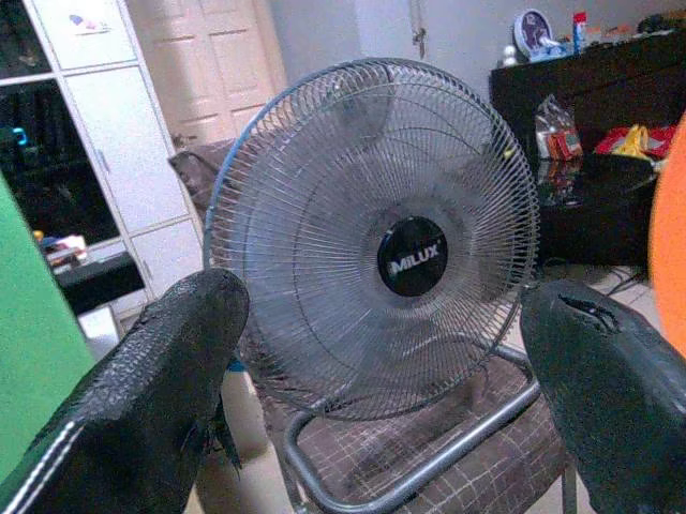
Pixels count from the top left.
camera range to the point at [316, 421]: 72.6 cm
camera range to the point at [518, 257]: 56.8 cm
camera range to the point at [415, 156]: 50.1 cm
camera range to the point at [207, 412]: 7.8 cm
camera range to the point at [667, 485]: 6.1 cm
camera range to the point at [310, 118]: 46.8 cm
